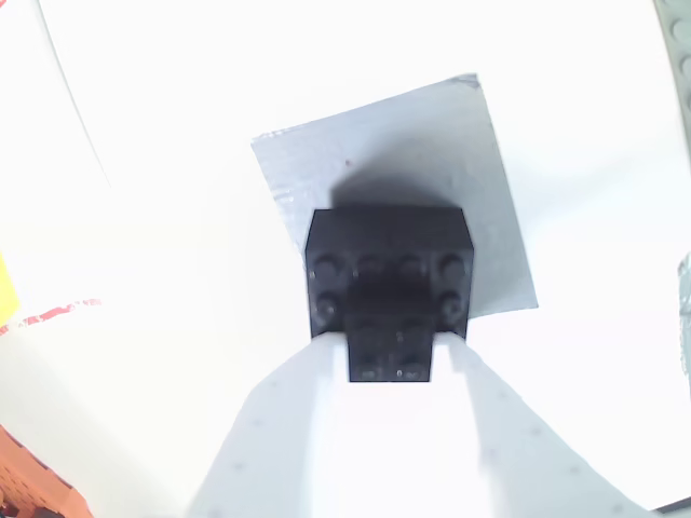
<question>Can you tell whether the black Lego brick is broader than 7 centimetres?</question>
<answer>No</answer>
